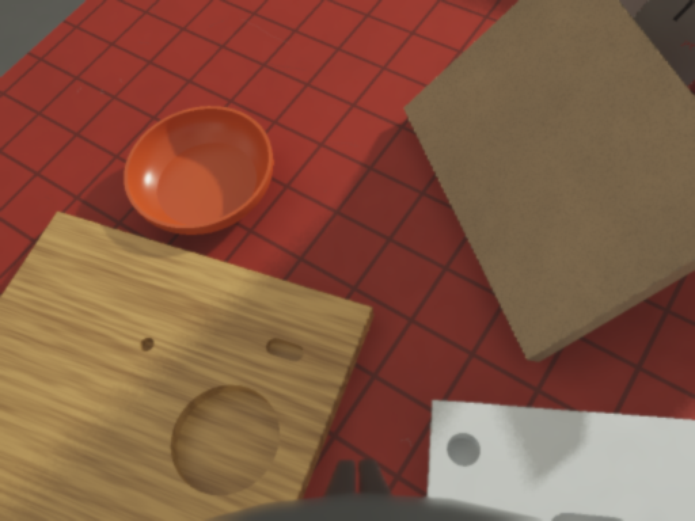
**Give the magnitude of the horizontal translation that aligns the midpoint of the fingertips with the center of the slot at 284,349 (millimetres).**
105 mm

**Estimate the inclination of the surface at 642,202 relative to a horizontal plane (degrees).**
40 degrees

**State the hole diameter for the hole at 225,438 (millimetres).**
49 mm

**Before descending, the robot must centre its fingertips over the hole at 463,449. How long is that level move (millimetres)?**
53 mm

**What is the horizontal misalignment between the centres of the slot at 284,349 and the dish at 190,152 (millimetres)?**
116 mm

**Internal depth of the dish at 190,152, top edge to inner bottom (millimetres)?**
18 mm

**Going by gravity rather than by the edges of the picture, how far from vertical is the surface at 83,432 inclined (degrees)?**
90 degrees

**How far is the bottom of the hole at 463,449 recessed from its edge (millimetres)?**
9 mm

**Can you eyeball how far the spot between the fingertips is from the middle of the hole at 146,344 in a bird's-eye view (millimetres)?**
151 mm

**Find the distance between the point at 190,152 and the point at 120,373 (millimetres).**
137 mm

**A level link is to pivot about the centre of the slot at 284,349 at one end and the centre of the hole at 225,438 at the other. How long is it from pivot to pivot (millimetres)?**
48 mm

